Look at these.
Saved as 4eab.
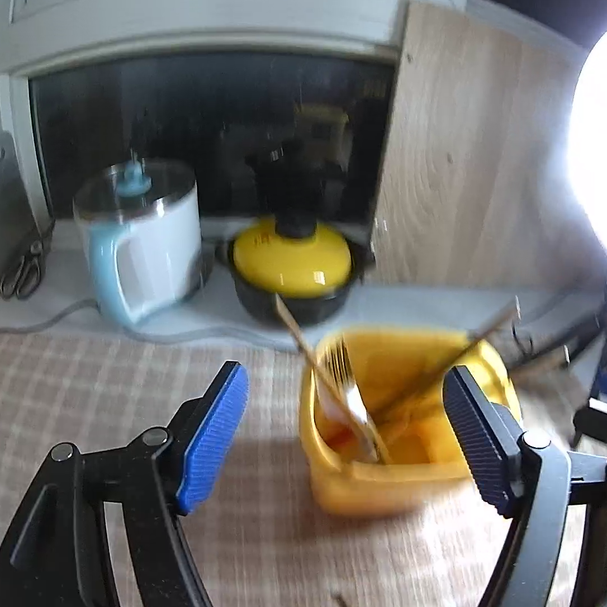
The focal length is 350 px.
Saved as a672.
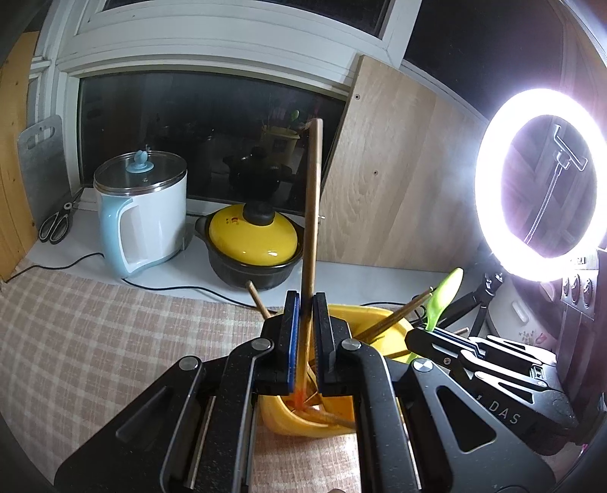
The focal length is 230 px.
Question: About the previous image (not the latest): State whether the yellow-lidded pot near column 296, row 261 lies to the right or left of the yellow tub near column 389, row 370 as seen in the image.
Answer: left

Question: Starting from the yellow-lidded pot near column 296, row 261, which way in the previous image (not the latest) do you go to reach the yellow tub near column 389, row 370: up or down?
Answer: down

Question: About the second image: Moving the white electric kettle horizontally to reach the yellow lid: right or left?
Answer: right

